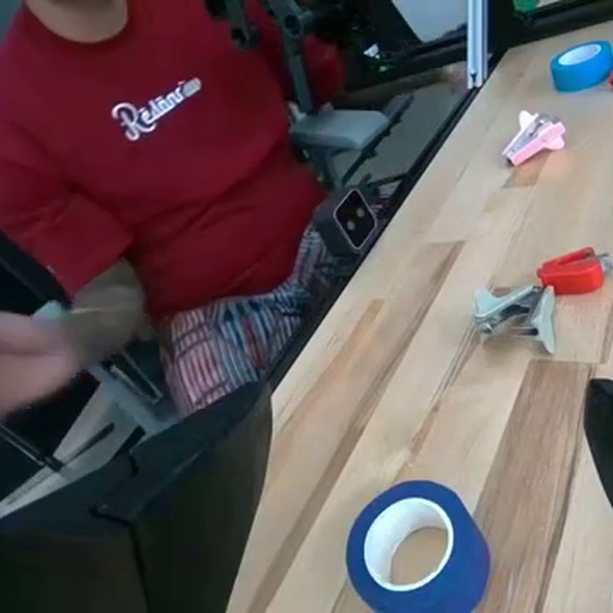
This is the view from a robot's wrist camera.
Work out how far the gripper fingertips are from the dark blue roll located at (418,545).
19.1 centimetres
